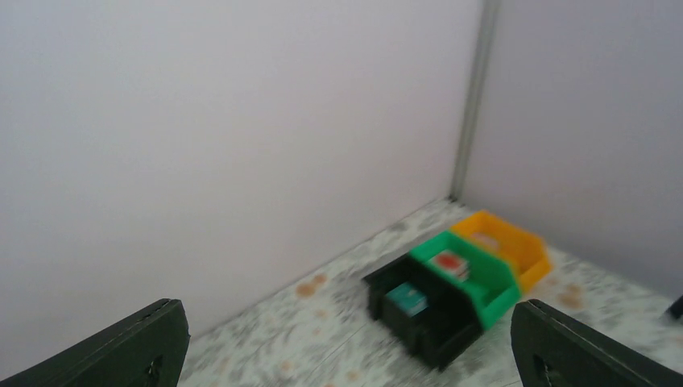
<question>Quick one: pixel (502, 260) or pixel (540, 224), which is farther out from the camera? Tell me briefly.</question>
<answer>Of the pair pixel (540, 224) and pixel (502, 260), the one farther out is pixel (540, 224).</answer>
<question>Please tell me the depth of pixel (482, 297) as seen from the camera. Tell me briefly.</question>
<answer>Looking through the camera, pixel (482, 297) is about 0.670 m away.</answer>
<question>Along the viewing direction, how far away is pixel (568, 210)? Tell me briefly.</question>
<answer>The range from the camera to pixel (568, 210) is 0.815 m.</answer>
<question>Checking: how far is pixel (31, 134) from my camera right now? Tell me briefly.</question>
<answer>The range from the camera to pixel (31, 134) is 0.342 m.</answer>
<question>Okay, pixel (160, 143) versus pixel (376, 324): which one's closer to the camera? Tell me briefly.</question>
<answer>From the camera's viewpoint, the closer of pixel (160, 143) and pixel (376, 324) is pixel (160, 143).</answer>
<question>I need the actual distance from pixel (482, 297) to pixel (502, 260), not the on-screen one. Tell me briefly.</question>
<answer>A straight line from pixel (482, 297) to pixel (502, 260) would be 0.085 m long.</answer>
